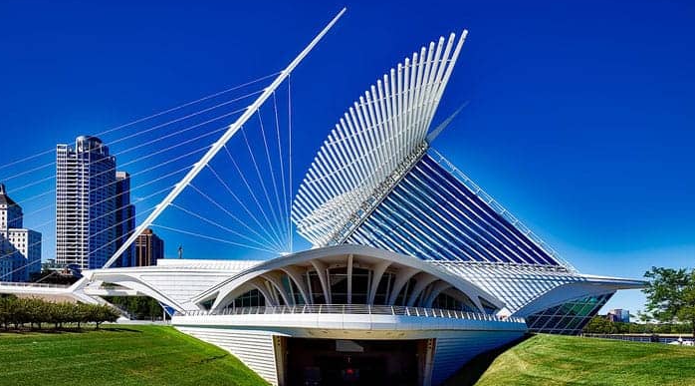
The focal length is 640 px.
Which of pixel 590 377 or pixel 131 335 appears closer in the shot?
pixel 590 377

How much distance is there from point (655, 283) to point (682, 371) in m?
35.2

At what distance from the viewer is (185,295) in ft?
193

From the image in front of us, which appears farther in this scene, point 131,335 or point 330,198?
point 330,198

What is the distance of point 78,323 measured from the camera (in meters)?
49.0

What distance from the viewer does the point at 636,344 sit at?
35036 mm

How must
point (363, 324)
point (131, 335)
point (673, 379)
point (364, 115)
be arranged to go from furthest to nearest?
point (364, 115)
point (131, 335)
point (363, 324)
point (673, 379)

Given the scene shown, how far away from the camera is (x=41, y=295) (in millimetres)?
68173

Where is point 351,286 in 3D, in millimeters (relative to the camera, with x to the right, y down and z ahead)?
(313, 6582, 45122)

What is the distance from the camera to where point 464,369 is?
4261cm

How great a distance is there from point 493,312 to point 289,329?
62.1 feet

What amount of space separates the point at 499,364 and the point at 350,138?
24.0m

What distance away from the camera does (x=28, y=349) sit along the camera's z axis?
31.8 metres

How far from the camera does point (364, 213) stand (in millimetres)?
56019

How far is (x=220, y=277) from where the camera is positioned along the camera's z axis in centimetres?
5930

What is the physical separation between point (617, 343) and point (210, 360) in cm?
2396

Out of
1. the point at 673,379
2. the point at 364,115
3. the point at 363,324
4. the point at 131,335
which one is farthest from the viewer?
the point at 364,115

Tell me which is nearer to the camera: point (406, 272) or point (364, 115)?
point (406, 272)

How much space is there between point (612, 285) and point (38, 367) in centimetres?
4600

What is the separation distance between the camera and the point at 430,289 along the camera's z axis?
4849cm

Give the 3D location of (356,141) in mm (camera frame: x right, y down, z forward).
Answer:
(801, -4405, 54676)

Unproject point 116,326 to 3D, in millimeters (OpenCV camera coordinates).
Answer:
(-19317, 11180, 53442)

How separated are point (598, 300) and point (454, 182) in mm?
16261
